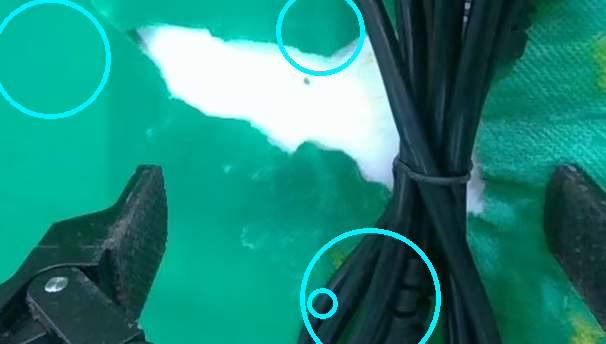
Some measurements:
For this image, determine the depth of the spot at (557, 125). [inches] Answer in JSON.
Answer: {"value_in": 6.1}
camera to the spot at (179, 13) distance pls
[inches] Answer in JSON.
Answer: {"value_in": 7.3}
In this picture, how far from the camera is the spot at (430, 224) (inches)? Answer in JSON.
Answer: {"value_in": 5.7}
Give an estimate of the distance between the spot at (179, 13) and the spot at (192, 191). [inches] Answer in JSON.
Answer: {"value_in": 2.3}
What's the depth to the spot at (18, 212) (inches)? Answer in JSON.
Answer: {"value_in": 8.8}
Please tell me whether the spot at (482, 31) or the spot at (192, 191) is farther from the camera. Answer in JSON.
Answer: {"value": "spot at (192, 191)"}
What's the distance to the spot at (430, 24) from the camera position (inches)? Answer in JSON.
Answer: {"value_in": 5.2}
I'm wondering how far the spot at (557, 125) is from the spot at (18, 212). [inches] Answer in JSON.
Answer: {"value_in": 7.4}
